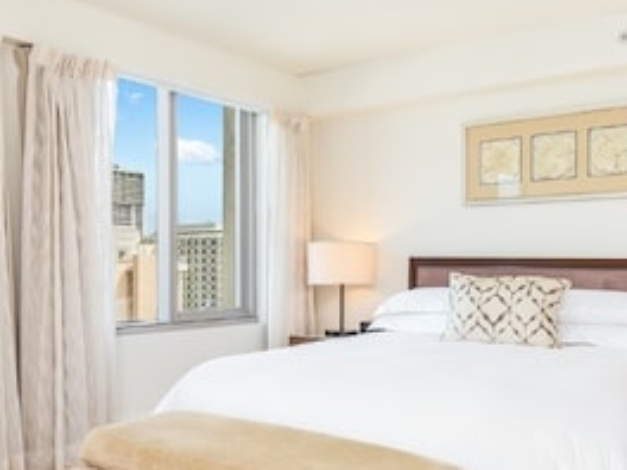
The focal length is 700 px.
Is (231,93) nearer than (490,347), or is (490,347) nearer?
(490,347)

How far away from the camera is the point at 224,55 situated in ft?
16.2

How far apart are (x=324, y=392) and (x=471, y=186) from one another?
98.3 inches

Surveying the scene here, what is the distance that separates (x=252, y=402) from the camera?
2691 millimetres

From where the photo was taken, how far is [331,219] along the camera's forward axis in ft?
18.0

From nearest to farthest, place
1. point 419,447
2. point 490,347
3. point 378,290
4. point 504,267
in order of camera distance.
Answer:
point 419,447, point 490,347, point 504,267, point 378,290

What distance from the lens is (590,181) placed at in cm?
415

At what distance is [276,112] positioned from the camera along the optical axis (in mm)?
5218

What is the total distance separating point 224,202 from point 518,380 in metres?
3.17

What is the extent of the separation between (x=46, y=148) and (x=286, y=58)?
192 centimetres

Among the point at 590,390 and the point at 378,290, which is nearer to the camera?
the point at 590,390

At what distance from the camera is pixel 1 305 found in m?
3.55

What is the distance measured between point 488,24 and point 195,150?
7.00 feet

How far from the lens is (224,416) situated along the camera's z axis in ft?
8.84

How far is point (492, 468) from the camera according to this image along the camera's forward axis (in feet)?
6.84

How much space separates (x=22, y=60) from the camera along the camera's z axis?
3.85 m

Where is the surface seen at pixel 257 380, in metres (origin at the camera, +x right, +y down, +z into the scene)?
(-0.21, 0.58, 2.77)

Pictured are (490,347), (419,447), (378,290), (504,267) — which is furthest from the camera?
(378,290)

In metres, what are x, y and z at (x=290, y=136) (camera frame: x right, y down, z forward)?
(-0.15, -0.73, 5.31)

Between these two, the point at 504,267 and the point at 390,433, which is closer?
the point at 390,433

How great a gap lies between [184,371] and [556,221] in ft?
8.45

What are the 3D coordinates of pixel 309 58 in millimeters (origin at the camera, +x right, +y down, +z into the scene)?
(-9, -1246, 5041)

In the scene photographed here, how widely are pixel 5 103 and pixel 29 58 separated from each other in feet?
0.87
